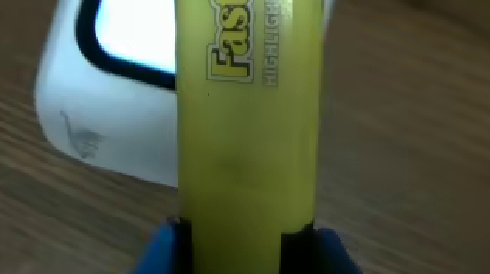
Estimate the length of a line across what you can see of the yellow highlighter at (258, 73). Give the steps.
Actual span ≈ 2.3 cm
Opposite edges: (177, 73), (320, 73)
Span in pixels = 320 - 177 = 143 px
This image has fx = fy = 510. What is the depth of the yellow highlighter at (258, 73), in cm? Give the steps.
Distance = focal length · actual span / span in pixels = 510 · 2.3 / 143 = 8.2 cm
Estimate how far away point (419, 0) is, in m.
0.26
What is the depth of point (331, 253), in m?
0.08
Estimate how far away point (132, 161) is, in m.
0.19
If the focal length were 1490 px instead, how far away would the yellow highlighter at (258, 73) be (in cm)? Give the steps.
Distance = focal length · actual span / span in pixels = 1490 · 2.3 / 143 = 24.0 cm
